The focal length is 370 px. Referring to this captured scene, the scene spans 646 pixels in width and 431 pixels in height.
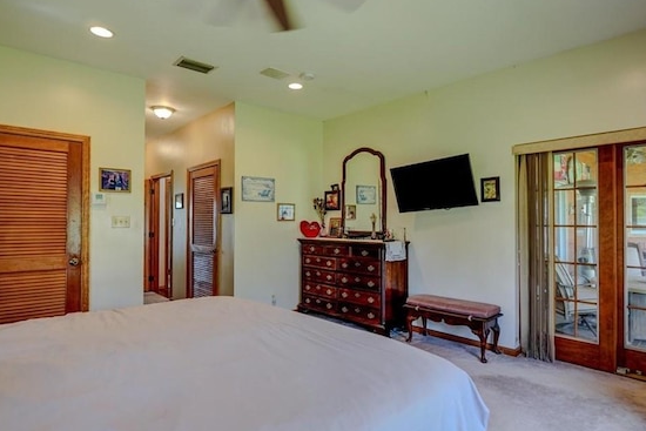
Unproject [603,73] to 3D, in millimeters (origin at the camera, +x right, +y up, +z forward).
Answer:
(2299, 1164, 2961)

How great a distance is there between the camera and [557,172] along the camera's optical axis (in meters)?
3.32

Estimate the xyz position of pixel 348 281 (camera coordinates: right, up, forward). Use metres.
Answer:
(0.30, -0.77, 4.33)

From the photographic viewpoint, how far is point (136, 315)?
2.10 metres

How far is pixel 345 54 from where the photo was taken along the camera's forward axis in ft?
10.8

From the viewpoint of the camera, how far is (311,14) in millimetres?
2614

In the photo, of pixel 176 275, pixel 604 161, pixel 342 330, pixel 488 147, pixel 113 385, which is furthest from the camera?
pixel 176 275

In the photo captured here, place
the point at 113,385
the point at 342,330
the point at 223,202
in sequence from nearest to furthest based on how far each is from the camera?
the point at 113,385 < the point at 342,330 < the point at 223,202

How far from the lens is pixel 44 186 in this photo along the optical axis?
3.35m

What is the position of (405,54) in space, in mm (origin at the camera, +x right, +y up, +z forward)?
(736, 1420, 3253)

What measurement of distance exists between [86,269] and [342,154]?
3.27 metres

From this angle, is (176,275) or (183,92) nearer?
(183,92)

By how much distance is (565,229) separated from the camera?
327 cm

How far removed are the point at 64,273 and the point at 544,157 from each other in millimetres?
4470

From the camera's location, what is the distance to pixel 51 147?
3377mm

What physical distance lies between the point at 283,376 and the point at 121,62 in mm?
3430

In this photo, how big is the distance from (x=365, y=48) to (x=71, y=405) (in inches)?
120

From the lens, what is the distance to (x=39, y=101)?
3346 millimetres

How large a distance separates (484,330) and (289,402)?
2.72m

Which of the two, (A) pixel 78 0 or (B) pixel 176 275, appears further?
(B) pixel 176 275

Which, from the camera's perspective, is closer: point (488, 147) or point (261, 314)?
point (261, 314)

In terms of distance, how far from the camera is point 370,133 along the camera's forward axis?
482 cm

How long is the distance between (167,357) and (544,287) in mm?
3218
